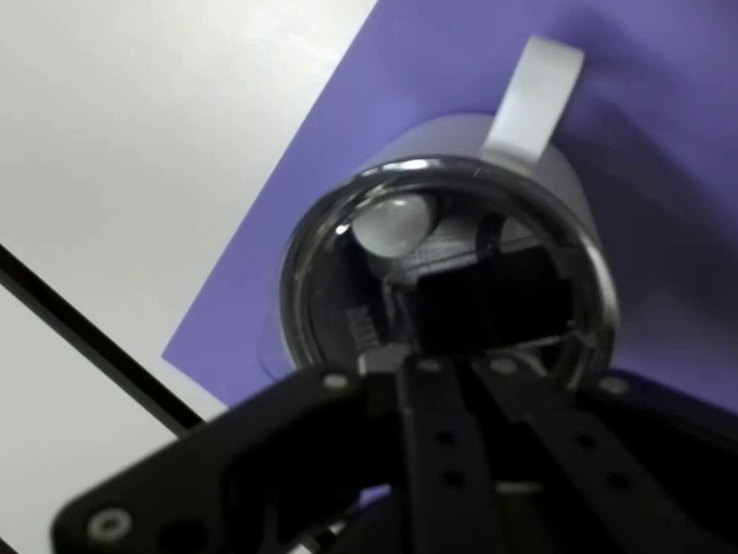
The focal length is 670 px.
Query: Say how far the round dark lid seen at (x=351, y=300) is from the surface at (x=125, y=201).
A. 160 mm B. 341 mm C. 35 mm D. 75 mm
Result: A. 160 mm
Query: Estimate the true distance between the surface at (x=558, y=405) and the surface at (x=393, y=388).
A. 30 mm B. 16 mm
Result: A. 30 mm
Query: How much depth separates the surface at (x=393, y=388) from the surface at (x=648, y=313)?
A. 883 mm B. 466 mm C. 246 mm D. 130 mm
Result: D. 130 mm
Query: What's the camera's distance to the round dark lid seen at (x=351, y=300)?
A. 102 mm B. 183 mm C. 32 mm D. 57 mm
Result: B. 183 mm
